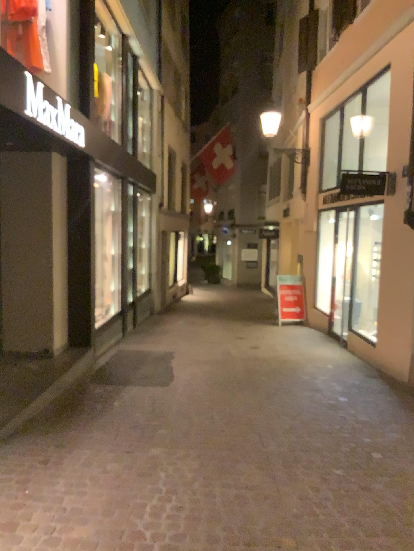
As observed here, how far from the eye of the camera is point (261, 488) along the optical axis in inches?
124

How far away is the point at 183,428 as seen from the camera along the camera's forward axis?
4188 millimetres

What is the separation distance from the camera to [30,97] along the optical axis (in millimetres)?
4129

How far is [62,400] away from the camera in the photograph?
4719mm

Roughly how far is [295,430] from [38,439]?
7.25ft

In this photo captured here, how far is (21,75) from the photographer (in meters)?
3.77

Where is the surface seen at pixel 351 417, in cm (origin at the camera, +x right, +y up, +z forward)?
(142, -145, 454)

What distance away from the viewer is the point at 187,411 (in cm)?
465

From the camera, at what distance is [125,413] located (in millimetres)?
4500

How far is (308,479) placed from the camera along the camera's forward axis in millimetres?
3299

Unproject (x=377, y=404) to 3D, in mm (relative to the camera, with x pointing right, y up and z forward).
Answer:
(1816, -1437, 4934)

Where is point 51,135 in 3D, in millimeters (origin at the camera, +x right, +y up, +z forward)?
(-1590, 1381, 4789)

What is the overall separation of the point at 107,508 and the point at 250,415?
2.03 meters

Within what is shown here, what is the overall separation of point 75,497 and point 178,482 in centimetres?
69

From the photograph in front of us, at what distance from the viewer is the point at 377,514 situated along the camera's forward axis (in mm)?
2879
